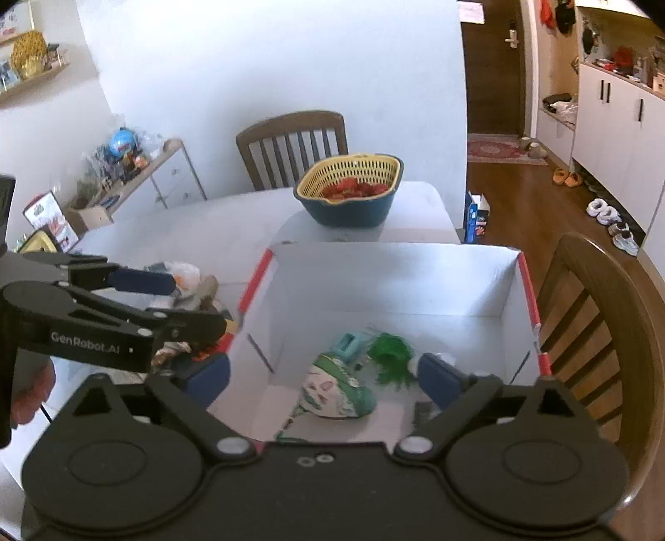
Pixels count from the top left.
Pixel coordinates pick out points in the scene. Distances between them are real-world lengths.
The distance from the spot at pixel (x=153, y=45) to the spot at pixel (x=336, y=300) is 1360 millimetres.
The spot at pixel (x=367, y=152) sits 1228 millimetres from the camera.
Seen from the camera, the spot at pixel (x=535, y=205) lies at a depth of 1618 millimetres.
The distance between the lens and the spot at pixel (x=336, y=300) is 374 millimetres.
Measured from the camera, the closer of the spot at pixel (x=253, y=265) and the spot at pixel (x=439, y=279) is the spot at pixel (x=439, y=279).
